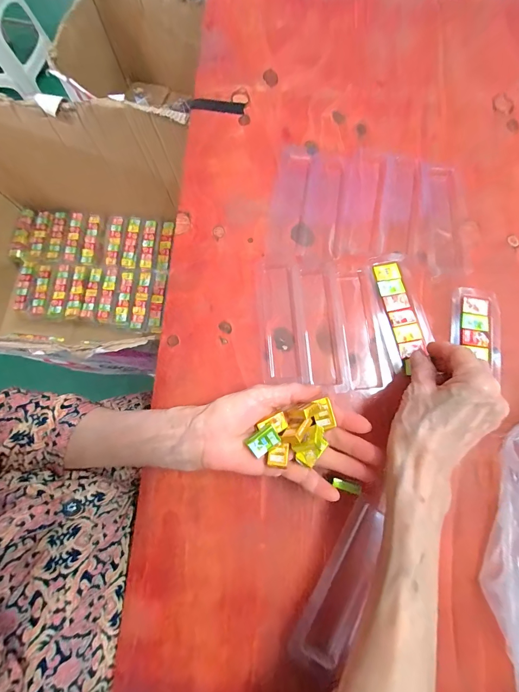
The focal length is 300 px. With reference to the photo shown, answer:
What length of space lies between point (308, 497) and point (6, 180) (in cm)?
86.1

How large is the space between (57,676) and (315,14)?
0.817 metres

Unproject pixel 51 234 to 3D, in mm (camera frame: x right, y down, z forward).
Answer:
(-496, -265, 722)

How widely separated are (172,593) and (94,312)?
583 mm

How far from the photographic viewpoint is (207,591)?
264 millimetres

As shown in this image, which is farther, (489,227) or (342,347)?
(489,227)

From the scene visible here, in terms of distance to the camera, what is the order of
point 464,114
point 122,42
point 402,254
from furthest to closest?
point 122,42 → point 464,114 → point 402,254

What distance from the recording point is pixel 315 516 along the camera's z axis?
0.900 feet

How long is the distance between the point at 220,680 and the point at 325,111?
62.1 centimetres

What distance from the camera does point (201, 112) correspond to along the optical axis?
1.263ft

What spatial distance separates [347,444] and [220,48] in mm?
521

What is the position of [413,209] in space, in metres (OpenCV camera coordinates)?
(0.177, -0.156, 0.346)

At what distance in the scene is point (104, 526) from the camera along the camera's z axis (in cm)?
29.0

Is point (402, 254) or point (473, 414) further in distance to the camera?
point (402, 254)

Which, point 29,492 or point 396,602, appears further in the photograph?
point 29,492

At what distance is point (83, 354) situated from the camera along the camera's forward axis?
0.390 meters

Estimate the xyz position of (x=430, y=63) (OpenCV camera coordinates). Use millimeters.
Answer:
(227, -376, 403)

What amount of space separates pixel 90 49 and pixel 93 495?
1.731 metres

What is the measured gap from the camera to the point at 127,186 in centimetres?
68.3

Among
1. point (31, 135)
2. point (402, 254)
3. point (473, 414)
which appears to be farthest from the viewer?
point (31, 135)

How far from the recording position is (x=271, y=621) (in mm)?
256

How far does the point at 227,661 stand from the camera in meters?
0.251

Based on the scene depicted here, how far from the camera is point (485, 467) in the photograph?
11.34 inches
